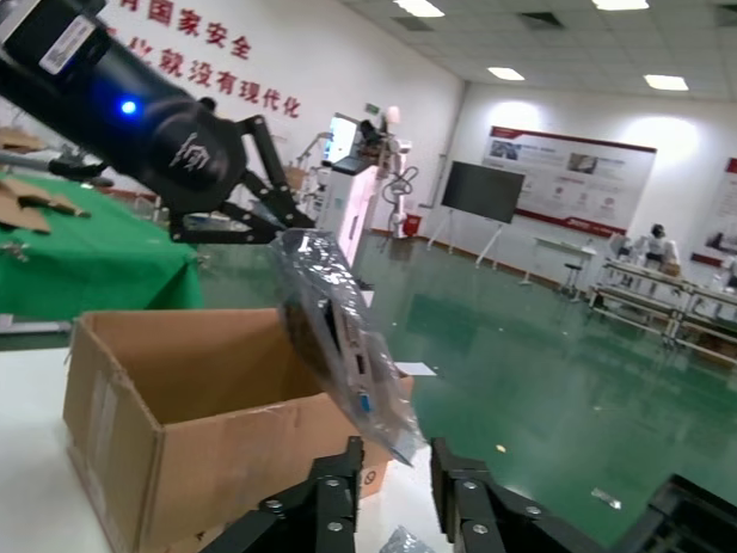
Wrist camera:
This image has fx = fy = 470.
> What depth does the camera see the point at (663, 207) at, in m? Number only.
6.02
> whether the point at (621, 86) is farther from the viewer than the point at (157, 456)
Yep.
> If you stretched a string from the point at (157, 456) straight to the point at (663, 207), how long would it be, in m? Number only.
7.01
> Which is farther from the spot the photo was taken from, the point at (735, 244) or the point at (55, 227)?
point at (735, 244)
